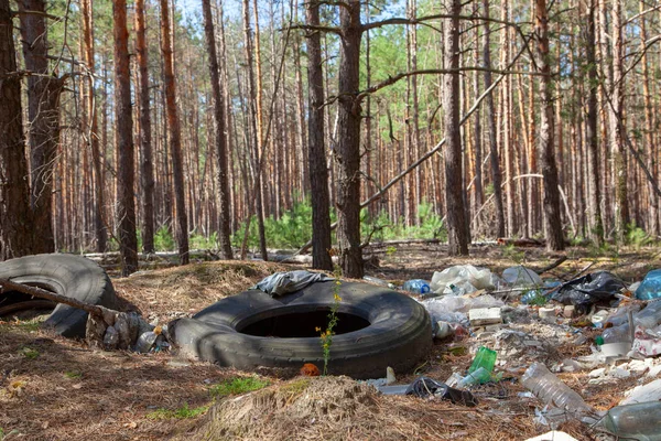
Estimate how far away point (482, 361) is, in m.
4.457
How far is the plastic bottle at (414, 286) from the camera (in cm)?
780.1
